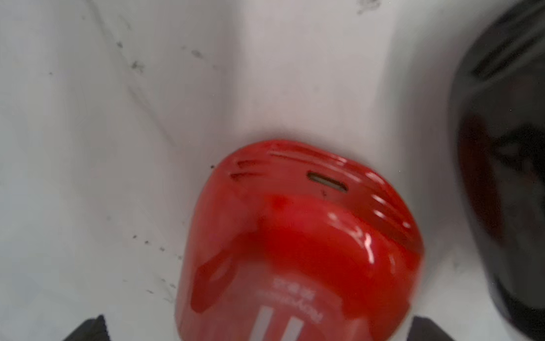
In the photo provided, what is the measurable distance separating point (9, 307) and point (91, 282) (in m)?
0.075

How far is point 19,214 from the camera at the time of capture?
0.133 m

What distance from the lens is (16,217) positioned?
13.4 cm

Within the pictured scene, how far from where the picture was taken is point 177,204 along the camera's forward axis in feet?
0.362

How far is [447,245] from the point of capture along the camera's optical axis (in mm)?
96

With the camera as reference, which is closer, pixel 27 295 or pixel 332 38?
pixel 332 38

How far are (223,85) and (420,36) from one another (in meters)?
0.046

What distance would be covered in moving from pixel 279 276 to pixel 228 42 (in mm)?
54

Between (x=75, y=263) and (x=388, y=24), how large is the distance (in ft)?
0.483

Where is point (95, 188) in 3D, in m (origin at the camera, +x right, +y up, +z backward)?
(-0.062, -0.006, -0.115)

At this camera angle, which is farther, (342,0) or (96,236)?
(96,236)

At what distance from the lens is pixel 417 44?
70mm

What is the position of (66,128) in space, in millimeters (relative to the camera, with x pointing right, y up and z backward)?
(-66, 13, -103)

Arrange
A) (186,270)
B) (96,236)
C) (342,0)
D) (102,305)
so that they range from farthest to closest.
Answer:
(102,305)
(96,236)
(186,270)
(342,0)

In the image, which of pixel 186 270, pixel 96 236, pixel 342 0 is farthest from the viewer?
pixel 96 236

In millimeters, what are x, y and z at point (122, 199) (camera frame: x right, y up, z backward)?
(-53, -9, -115)

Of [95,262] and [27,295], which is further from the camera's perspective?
[27,295]

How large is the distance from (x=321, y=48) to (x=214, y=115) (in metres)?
0.033

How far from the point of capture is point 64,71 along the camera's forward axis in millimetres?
92

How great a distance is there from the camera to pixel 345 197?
0.080 metres

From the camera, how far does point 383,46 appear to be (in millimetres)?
72

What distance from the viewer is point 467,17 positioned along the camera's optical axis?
66 mm
